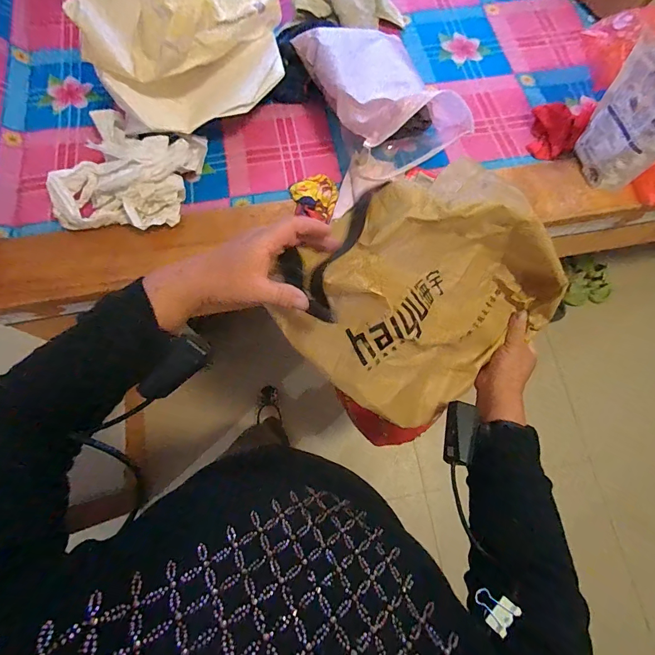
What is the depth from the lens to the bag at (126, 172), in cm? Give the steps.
Opposite edges: (48, 173), (201, 173)
Real size parallel to the image plane ~ 28.9 cm
Size in the image = 201 - 48 = 153 px
Focal length ~ 380 px
Depth = focal length * real size / size in the image = 380 * 28.9 / 153 = 71.8 cm
